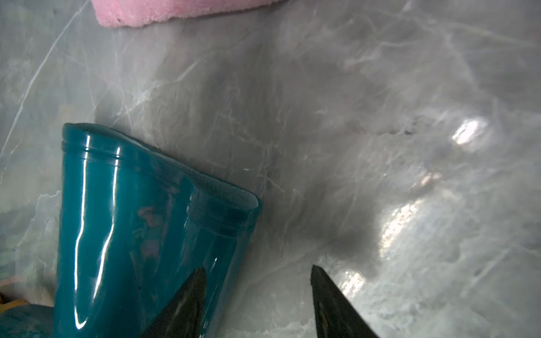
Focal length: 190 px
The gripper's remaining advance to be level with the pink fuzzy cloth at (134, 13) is 4 in.
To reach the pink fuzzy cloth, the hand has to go left.
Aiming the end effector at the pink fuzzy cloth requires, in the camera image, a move up.
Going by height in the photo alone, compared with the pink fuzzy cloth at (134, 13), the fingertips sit lower.
